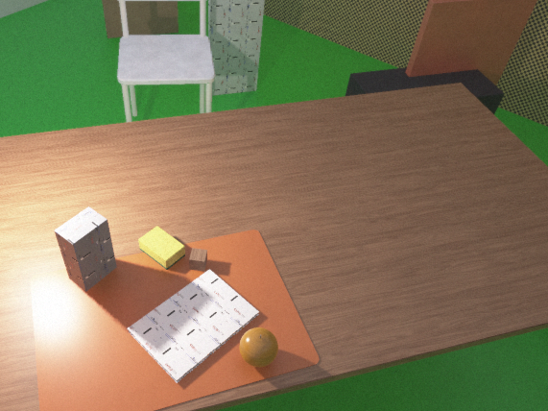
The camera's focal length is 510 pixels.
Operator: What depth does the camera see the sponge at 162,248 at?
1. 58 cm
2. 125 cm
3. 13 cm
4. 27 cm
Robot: 2.
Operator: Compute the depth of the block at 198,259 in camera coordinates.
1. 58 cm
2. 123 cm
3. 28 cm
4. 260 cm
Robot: 2.
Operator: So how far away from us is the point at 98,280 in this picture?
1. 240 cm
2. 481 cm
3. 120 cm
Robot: 3.
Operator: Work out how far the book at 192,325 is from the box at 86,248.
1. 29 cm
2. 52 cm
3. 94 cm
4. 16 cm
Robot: 1.
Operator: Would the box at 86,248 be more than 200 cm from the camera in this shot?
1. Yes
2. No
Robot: 2.
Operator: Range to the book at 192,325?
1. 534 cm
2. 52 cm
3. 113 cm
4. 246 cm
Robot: 3.
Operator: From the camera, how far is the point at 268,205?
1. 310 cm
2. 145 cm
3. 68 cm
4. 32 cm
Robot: 2.
